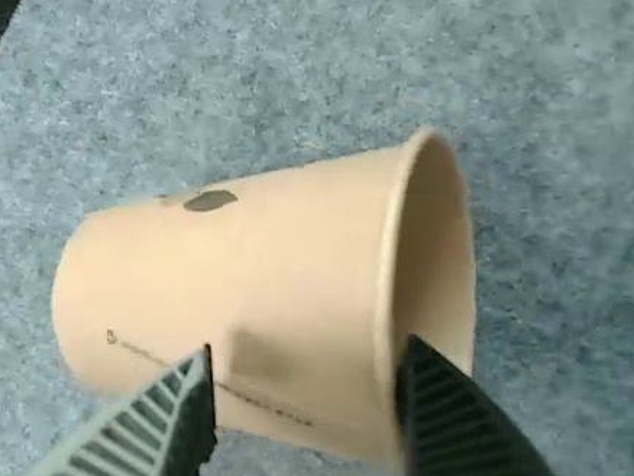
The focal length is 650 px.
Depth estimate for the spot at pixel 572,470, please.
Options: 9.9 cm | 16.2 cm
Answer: 16.2 cm
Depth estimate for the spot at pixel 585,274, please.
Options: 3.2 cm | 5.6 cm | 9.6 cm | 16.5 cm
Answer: 16.5 cm
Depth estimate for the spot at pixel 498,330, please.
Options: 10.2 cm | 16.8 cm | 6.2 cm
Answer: 16.8 cm
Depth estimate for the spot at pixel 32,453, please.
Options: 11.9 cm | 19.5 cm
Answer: 19.5 cm
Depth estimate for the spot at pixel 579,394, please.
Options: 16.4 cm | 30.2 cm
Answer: 16.4 cm
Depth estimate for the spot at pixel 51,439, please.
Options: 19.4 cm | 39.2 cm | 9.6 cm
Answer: 19.4 cm
